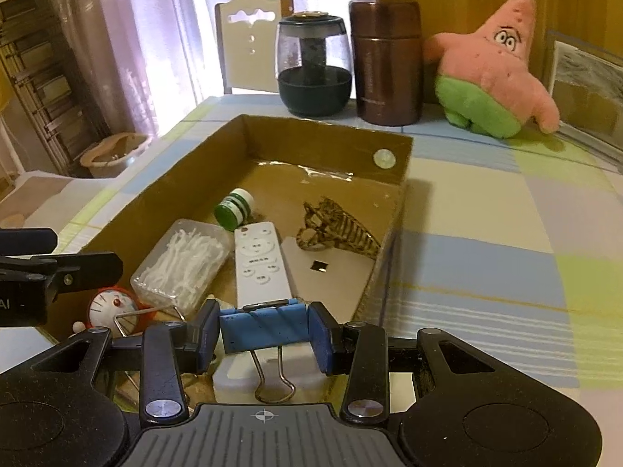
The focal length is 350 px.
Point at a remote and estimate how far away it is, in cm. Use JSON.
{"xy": [260, 268], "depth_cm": 27.1}
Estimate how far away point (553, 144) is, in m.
0.39
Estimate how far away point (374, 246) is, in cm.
28.6
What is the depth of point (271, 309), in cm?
12.7
